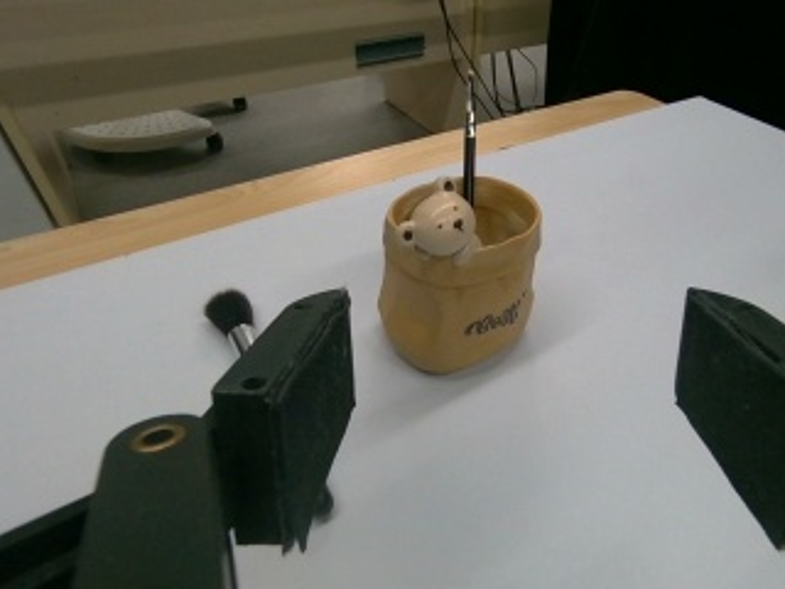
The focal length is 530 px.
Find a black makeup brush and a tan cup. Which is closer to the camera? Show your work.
Black makeup brush: pixel (229, 310), depth ≈ 29.5 cm
Tan cup: pixel (455, 307), depth ≈ 25.3 cm
Depths: 25.3 < 29.5
Closer: tan cup
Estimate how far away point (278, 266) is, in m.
0.350
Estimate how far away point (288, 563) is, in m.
0.208
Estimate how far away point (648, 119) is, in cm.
55.9
